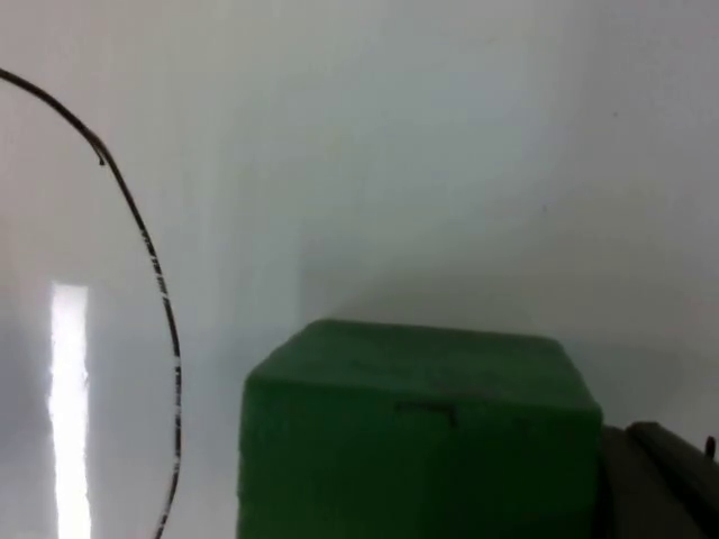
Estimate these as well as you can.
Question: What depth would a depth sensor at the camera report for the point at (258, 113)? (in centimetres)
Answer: 14.3

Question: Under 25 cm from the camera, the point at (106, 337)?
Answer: yes

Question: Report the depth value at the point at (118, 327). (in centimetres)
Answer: 15.5

